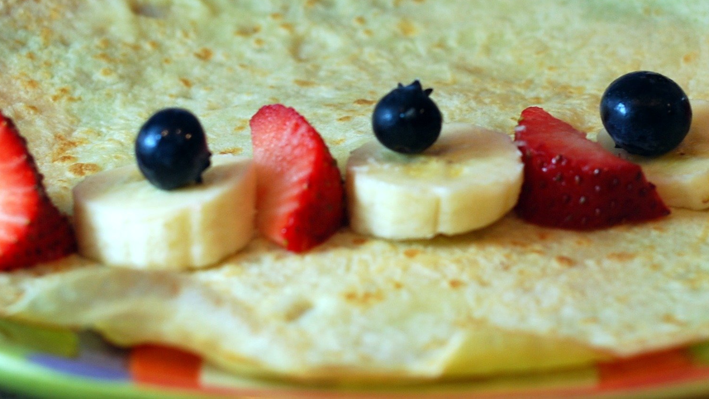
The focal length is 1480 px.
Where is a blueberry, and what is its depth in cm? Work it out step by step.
Location: (645, 113)
Endpoints: (600, 98), (688, 128)
Size in pixels = sqrt((688 - 600)^2 + (128 - 98)^2) = 93 px
True size ≈ 1.6 cm
Depth = focal length * true size / size in pixels = 1480 * 1.6 / 93 = 25.5 cm
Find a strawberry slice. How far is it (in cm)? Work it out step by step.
Location: (578, 179)
Endpoints: (515, 143), (660, 217)
Size in pixels = sqrt((660 - 515)^2 + (217 - 143)^2) = 163 px
True size ≈ 2.8 cm
Depth = focal length * true size / size in pixels = 1480 * 2.8 / 163 = 25.4 cm
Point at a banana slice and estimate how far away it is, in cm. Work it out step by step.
Location: (165, 218)
Endpoints: (74, 224), (253, 211)
Size in pixels = sqrt((253 - 74)^2 + (224 - 211)^2) = 179 px
True size ≈ 2.9 cm
Depth = focal length * true size / size in pixels = 1480 * 2.9 / 179 = 24.0 cm
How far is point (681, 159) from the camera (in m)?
0.265
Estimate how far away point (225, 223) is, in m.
0.242
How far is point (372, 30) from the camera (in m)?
0.341
